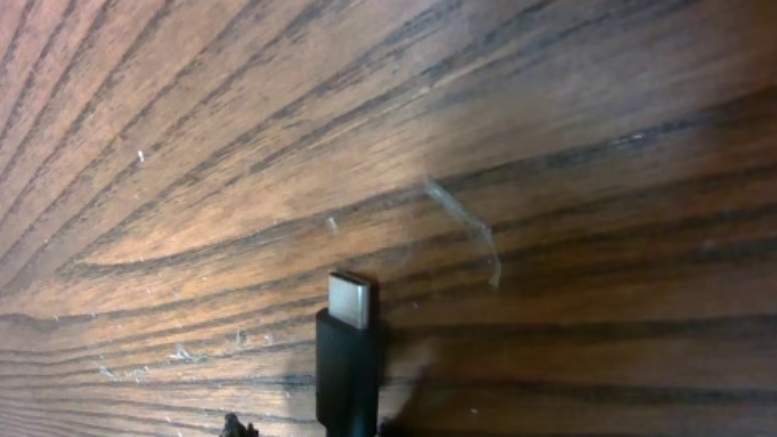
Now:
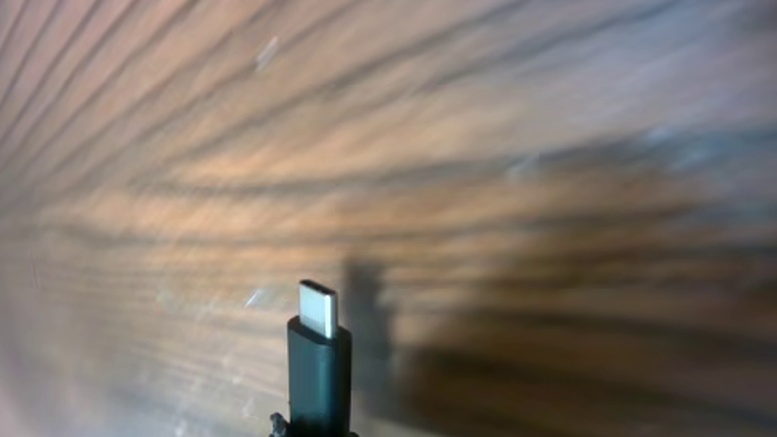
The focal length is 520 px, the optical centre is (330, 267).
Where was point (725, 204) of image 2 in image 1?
[465, 225]
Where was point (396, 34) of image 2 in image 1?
[230, 128]
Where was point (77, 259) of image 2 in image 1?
[27, 345]
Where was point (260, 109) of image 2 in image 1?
[149, 195]
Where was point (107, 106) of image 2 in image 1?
[30, 205]
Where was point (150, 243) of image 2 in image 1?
[87, 319]
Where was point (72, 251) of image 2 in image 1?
[21, 338]
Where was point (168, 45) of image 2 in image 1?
[69, 151]
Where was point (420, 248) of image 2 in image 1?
[287, 289]
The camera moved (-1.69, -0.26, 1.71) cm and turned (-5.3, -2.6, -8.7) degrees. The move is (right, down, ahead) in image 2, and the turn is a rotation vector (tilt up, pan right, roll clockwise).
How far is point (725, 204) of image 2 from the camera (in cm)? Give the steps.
Same point in image 1: (465, 225)
Lens distortion: small
Without the rotation = (465, 225) rotated by (5.3, 2.6, 8.7) degrees = (501, 199)
Shift in x = 501 − 725 = -224 px
Pixels from centre = 501 − 330 = 171 px
Depth = (focal length × move right − pixels from centre × move ahead) ÷ shift = (520 × (-1.69) − 171 × 1.71) ÷ (-224) = (-878.8 − 292.41) ÷ (-224) = -1171.21 ÷ (-224) = 5.2 cm
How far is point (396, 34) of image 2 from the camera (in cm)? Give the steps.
Same point in image 1: (230, 128)
Lens distortion: small
Without the rotation = (230, 128) rotated by (5.3, 2.6, 8.7) degrees = (278, 64)
Shift in x = 278 − 396 = -118 px
Pixels from centre = 278 − 330 = -52 px
Depth = (focal length × move right − pixels from centre × move ahead) ÷ shift = (520 × (-1.69) − (-52) × 1.71) ÷ (-118) = (-878.8 − (-88.92)) ÷ (-118) = -789.88 ÷ (-118) = 6.7 cm
